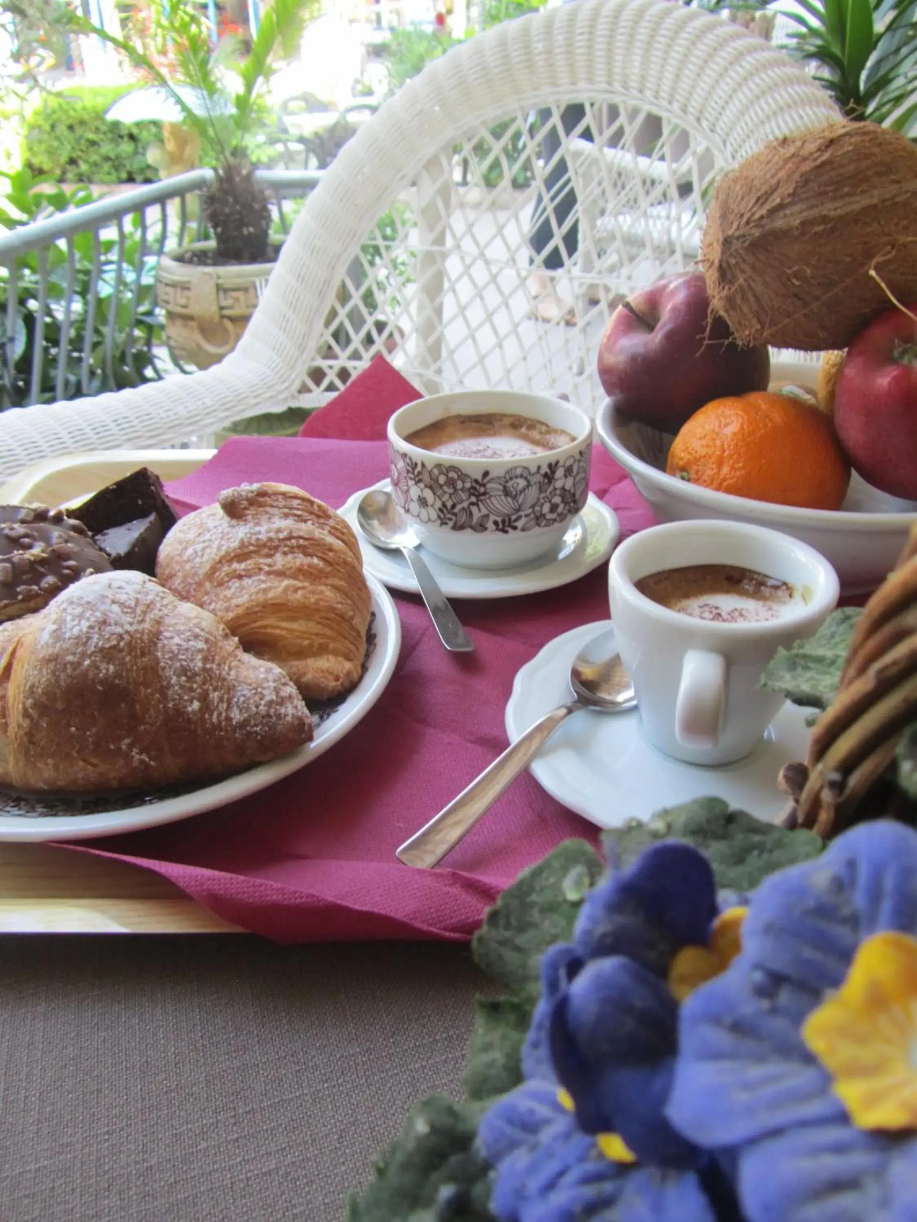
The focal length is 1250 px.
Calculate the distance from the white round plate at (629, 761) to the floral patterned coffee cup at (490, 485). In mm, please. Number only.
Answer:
152
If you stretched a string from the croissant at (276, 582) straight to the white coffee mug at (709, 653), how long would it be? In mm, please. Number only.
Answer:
172
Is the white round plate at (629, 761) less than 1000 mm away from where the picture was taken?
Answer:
Yes
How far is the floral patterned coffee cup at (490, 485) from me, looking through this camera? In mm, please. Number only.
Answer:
530
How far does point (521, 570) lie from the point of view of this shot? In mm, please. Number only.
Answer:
562
